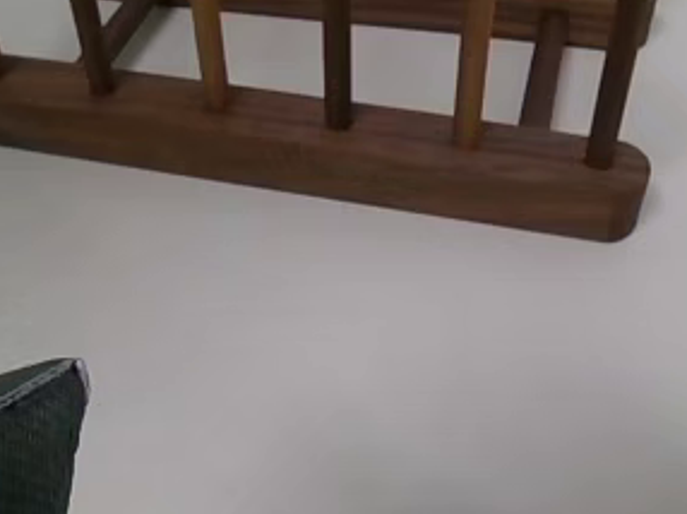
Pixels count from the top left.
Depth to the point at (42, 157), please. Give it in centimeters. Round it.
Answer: 29 centimeters.
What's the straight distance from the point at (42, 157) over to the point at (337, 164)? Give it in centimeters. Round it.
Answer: 10 centimeters.
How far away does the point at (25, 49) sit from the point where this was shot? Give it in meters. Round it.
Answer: 0.33 meters.
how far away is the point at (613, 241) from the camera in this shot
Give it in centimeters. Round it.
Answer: 26 centimeters.
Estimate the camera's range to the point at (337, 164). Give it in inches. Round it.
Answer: 10 inches.
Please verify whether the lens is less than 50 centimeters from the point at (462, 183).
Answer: Yes.
